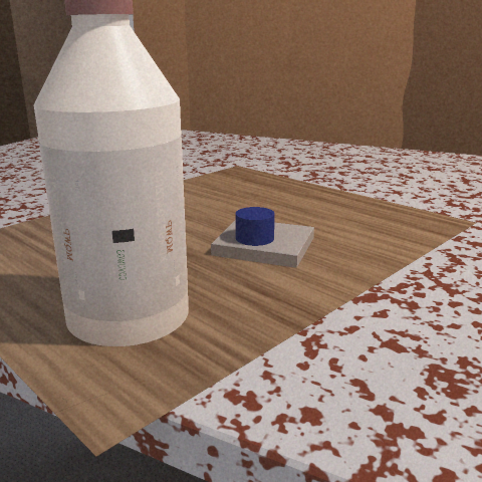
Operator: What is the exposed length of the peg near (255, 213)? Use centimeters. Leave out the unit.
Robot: 2
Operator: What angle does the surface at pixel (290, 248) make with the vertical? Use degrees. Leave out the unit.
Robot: 89
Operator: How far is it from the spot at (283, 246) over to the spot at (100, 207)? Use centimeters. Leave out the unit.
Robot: 16
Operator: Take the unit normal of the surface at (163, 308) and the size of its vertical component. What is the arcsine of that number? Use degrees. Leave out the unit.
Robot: 1
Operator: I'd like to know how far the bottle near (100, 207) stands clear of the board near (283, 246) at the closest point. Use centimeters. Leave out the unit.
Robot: 6
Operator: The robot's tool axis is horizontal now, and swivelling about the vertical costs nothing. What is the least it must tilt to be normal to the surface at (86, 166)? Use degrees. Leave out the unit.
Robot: 0
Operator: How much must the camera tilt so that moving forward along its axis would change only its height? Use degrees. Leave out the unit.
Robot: 67
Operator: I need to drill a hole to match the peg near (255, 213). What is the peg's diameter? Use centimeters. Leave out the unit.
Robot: 3
